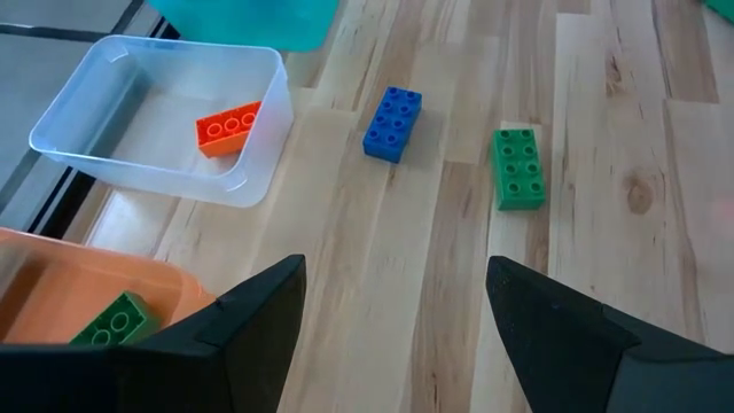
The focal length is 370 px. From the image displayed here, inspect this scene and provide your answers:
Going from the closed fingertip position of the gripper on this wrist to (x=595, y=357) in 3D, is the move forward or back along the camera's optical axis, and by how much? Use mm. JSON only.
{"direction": "back", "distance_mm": 45}

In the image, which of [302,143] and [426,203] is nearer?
[426,203]

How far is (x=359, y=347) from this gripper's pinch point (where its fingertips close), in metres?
0.169

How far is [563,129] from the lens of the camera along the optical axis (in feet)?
1.029

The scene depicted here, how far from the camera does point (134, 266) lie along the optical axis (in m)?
0.276

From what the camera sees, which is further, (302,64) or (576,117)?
(302,64)

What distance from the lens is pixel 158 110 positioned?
37.0cm

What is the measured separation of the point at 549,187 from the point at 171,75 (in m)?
0.362

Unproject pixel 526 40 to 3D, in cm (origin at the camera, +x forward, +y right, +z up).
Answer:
(35.9, 15.3, 16.5)

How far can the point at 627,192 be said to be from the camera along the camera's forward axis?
0.284m

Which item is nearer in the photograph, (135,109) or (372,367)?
(372,367)

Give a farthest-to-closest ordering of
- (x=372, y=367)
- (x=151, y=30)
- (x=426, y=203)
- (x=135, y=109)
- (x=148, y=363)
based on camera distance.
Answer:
(x=151, y=30), (x=135, y=109), (x=426, y=203), (x=372, y=367), (x=148, y=363)

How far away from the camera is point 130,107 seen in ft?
1.208

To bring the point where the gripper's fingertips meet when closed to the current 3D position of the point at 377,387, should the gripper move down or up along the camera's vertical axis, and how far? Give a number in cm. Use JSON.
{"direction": "down", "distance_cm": 9.9}

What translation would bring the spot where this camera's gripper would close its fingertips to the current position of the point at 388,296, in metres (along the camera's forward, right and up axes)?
(0.162, 0.003, -0.044)

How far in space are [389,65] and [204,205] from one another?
217 millimetres

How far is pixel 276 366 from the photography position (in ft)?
0.269

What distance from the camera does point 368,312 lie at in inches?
10.56

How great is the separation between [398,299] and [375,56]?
0.794ft

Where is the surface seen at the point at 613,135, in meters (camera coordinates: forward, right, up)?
(0.306, 0.202, 0.061)

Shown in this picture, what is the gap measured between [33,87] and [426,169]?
2.106m

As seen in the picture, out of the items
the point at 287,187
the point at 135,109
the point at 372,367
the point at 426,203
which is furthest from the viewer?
the point at 135,109

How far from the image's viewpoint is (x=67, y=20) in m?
1.825

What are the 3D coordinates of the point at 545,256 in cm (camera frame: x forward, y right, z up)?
(27.1, 12.9, -3.4)

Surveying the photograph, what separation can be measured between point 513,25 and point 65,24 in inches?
90.76

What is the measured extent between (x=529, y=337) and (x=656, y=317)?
228 mm

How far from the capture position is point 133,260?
25.7 cm
